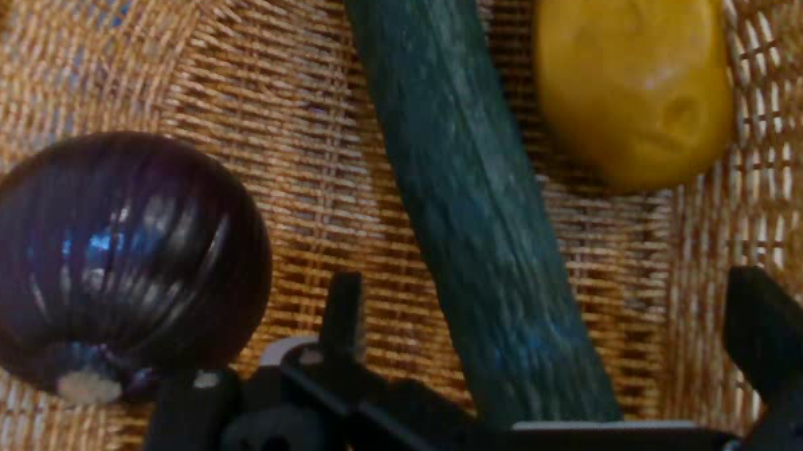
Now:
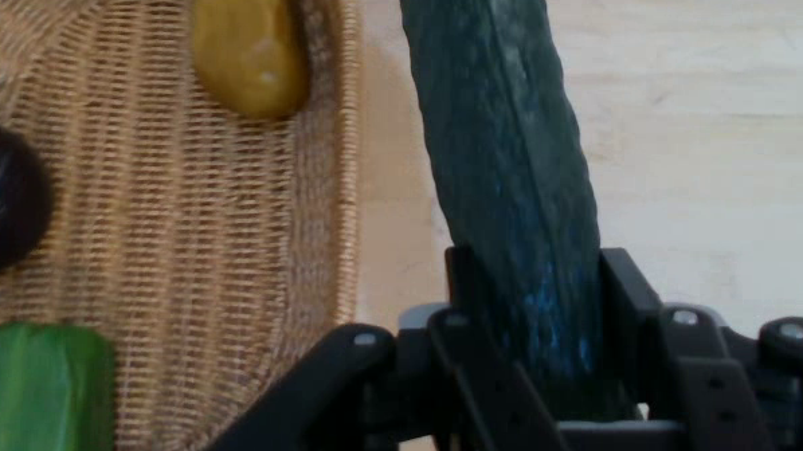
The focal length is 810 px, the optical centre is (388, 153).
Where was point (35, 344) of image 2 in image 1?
out of view
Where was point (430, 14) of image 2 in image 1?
moved
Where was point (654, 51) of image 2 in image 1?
out of view
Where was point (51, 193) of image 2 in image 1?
[267, 273]
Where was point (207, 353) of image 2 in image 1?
out of view
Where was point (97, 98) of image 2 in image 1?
[323, 98]
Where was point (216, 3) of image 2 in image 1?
out of view
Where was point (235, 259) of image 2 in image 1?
hidden
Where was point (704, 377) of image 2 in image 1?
on the gripper
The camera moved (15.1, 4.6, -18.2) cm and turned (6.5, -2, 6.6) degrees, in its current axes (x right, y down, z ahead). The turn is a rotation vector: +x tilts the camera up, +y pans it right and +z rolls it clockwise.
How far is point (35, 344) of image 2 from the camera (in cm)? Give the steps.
Same point in image 1: out of view, so can't triangulate
Depth ≈ 36.8 cm
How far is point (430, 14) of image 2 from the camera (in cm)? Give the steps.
Same point in image 1: it moved, so can't triangulate
Depth ≈ 17.8 cm
